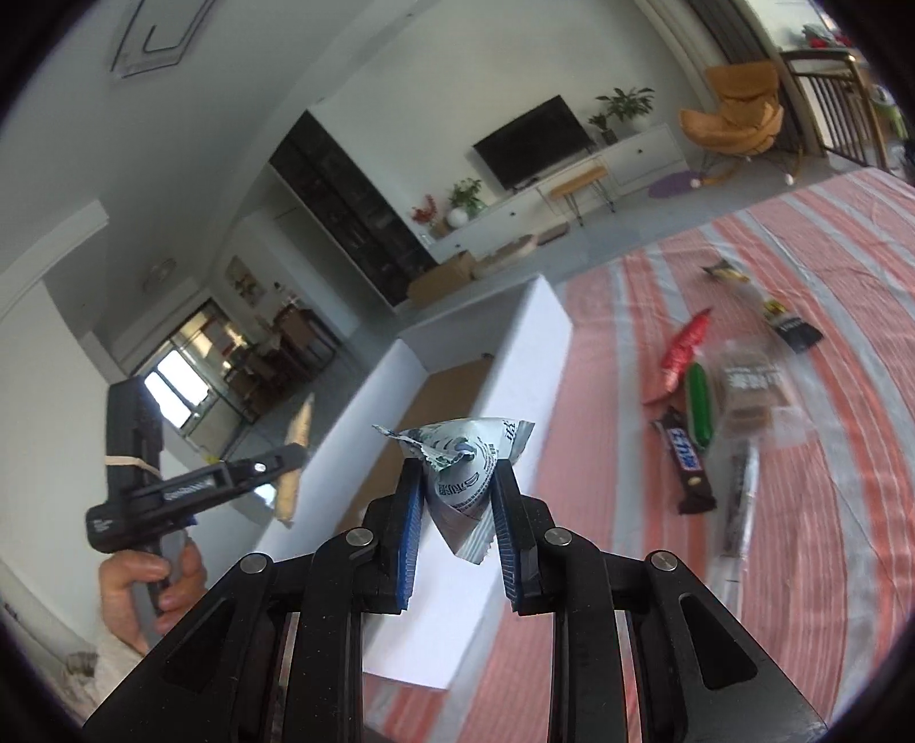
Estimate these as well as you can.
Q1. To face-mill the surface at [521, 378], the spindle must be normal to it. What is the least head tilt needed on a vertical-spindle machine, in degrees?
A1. 88

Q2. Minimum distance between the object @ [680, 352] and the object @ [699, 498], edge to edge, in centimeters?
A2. 1.2

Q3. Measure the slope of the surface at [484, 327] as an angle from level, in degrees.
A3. 86

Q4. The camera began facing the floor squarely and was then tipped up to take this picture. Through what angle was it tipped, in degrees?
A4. 66

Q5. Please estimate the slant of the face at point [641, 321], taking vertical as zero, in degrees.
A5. 90

